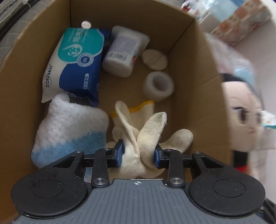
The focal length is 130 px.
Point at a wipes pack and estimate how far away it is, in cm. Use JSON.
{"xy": [75, 62], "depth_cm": 13.0}
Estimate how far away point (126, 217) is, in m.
0.038
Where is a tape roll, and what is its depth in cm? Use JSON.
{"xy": [159, 86], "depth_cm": 20.9}
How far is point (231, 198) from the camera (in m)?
0.041
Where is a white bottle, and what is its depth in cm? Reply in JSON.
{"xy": [124, 50], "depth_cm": 16.3}
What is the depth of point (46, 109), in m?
0.144
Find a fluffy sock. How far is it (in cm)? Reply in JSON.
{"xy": [69, 130], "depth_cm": 12.3}
